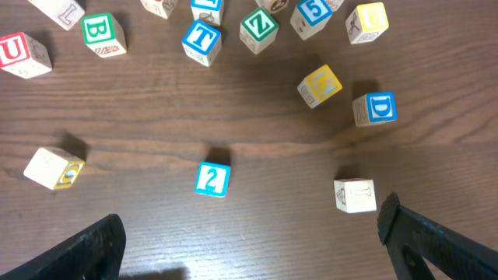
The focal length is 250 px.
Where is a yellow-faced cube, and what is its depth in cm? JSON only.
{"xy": [320, 85], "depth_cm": 26.0}
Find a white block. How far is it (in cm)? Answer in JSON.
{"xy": [355, 190], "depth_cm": 25.1}
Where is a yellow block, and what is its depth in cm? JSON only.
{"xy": [374, 22], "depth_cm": 27.2}
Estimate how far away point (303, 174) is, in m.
0.280
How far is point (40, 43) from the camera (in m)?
0.276
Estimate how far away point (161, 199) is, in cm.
26.7
